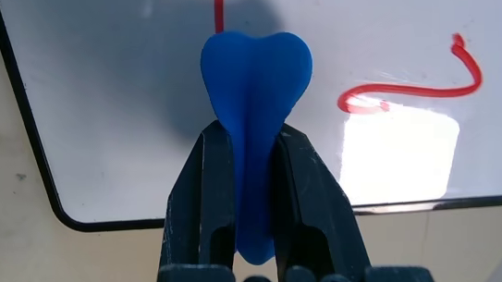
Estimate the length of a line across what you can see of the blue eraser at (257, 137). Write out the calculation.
Physical span: about 7.0 cm
Endpoints: (257, 37), (257, 263)
Span in the image = 263 - 37 = 226 px
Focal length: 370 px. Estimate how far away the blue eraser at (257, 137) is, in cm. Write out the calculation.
Distance from the camera = focal length * physical span / span in the image = 370 * 7.0 / 226 = 11.5 cm
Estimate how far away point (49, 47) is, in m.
0.140
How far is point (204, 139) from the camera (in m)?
0.104
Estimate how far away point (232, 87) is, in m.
0.109
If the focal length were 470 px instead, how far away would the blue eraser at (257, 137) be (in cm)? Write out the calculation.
Distance from the camera = focal length * physical span / span in the image = 470 * 7.0 / 226 = 14.6 cm
